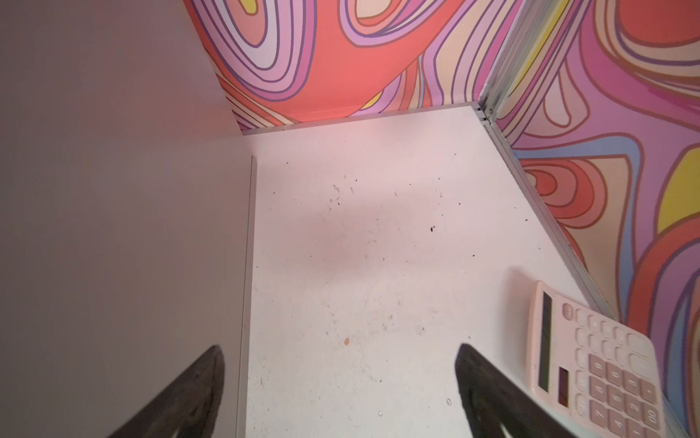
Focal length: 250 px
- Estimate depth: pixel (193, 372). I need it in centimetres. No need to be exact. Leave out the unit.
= 8
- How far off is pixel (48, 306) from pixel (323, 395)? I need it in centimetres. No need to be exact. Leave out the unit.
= 26
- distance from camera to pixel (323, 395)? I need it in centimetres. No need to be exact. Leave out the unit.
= 28
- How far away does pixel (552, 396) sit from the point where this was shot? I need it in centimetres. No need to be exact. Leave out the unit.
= 25
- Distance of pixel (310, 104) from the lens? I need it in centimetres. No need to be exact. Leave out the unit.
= 51
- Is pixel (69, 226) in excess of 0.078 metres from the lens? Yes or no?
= Yes.
